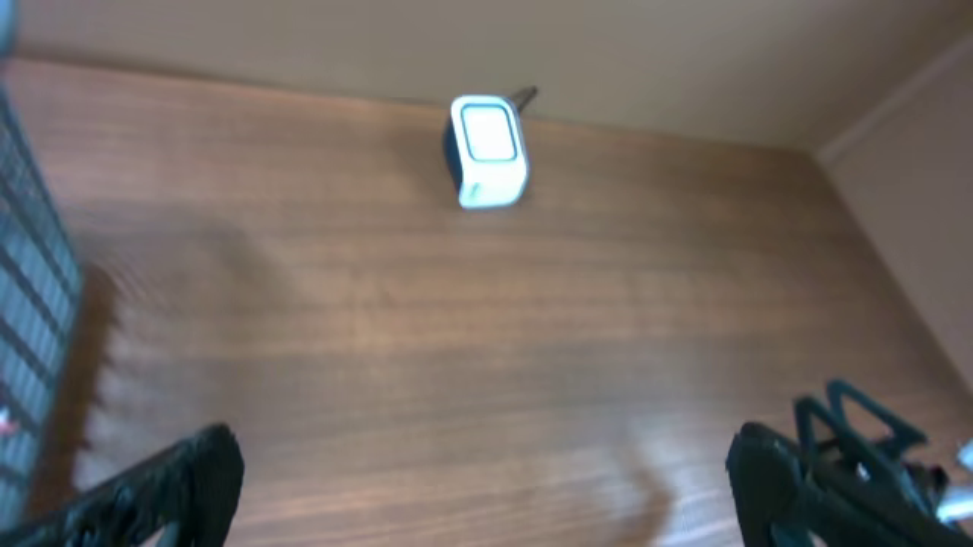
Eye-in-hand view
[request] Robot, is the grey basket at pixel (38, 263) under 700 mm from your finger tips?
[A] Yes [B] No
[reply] [A] Yes
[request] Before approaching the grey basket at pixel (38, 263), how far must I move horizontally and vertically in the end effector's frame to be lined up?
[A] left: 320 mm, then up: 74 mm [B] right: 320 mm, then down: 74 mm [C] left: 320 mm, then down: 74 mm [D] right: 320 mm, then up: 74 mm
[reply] [C] left: 320 mm, then down: 74 mm
